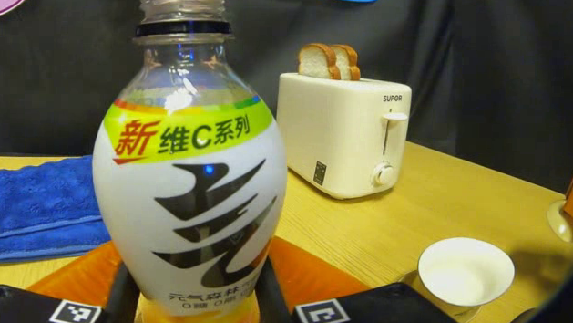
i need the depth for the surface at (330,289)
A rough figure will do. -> 10 cm.
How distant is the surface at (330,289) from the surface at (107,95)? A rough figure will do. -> 65 cm.
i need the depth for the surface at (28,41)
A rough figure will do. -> 40 cm.
